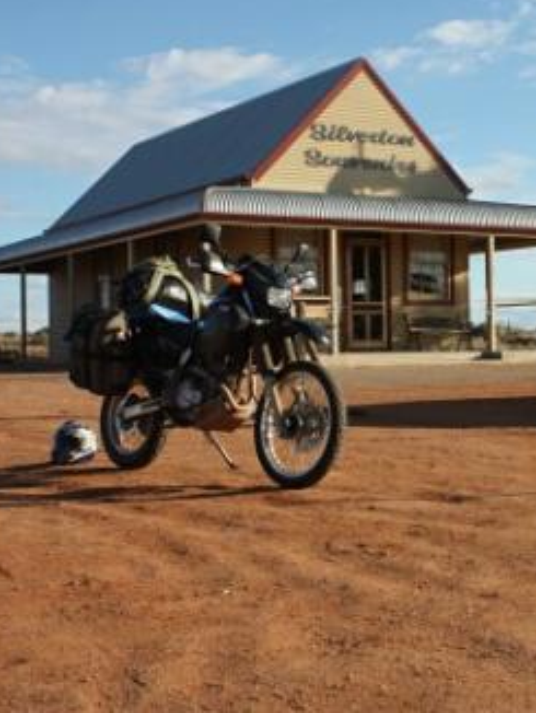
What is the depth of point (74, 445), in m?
7.98
